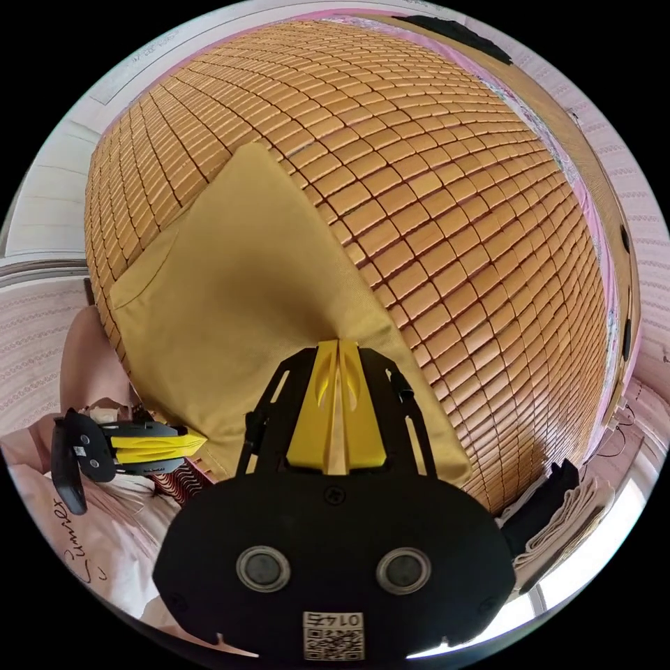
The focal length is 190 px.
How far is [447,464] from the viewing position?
17.5 centimetres

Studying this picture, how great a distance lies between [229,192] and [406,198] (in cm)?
15.1

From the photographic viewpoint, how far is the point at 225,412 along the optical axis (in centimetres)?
16.3

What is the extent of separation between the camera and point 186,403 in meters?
0.163

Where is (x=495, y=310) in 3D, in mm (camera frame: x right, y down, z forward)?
(148, -29, 145)

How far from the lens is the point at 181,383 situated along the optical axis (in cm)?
15.9

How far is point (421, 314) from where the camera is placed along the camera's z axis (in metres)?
0.148

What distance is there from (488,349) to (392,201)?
15.7cm

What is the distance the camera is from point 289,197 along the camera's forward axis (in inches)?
5.05

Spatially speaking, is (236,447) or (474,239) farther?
(236,447)

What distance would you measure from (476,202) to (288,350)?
0.714 ft

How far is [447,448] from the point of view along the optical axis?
171 mm

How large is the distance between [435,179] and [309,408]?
20.3 cm

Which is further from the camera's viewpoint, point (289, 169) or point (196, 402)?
point (196, 402)

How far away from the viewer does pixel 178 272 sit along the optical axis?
138 mm

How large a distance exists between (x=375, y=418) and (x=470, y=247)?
0.164 m

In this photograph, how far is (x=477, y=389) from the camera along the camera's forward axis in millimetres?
160

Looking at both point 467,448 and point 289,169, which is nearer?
point 289,169

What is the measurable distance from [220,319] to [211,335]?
18 mm

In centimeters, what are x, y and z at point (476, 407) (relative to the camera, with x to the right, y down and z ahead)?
(14.3, 6.7, 16.3)

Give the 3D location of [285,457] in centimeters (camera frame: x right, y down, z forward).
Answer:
(-1.7, 3.9, 5.8)
